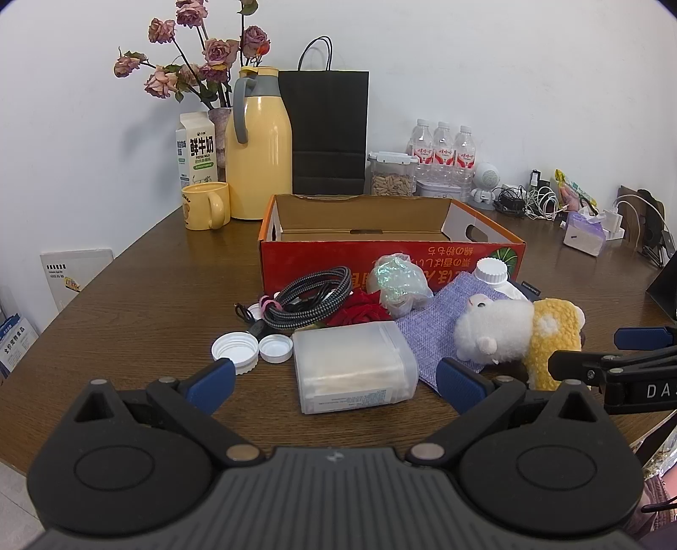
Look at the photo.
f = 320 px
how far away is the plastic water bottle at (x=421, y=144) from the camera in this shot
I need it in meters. 0.760 meters
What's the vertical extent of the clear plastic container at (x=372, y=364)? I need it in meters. 0.044 meters
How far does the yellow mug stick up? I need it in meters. 0.077 meters
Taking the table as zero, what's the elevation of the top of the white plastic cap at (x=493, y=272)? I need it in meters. 0.055 meters
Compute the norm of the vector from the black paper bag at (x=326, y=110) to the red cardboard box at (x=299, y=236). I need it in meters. 0.339 meters
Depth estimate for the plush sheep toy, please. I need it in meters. 0.229 meters
